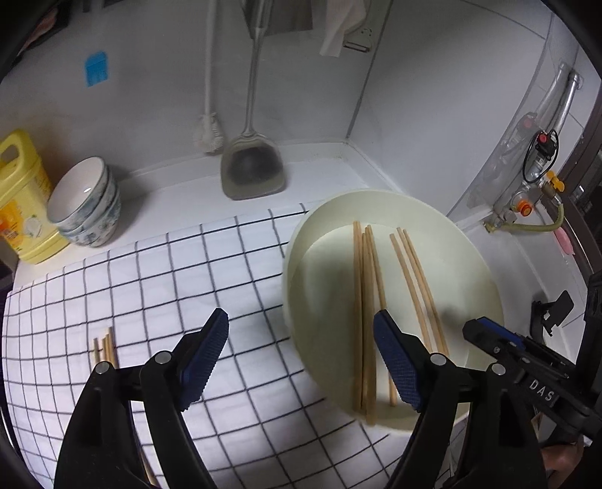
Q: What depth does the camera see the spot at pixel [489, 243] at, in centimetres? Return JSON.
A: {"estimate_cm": 42.3}
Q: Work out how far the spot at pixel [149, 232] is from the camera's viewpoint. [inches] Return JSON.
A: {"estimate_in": 11.3}
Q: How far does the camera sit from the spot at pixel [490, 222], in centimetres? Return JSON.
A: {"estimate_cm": 43.2}
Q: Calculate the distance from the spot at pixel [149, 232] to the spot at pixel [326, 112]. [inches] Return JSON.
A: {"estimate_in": 14.5}
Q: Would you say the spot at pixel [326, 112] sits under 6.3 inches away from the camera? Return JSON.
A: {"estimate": false}
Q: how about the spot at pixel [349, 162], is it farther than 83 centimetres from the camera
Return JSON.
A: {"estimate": false}
